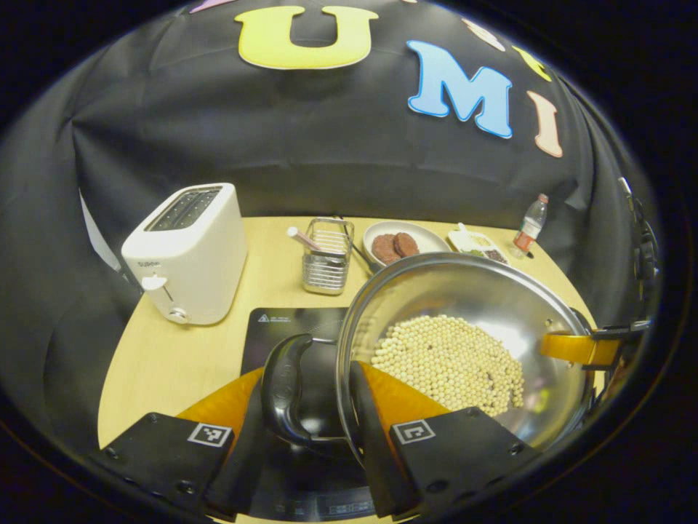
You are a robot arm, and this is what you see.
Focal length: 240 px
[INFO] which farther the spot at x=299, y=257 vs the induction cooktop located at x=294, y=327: The spot at x=299, y=257.
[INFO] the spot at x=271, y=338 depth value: 275 millimetres.
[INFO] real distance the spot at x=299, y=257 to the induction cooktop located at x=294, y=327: 225 millimetres.
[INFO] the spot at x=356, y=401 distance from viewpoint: 100 millimetres.
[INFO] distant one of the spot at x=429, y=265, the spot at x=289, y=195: The spot at x=289, y=195.
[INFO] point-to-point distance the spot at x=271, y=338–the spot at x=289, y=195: 430 millimetres.
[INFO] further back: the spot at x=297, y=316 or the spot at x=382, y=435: The spot at x=297, y=316.
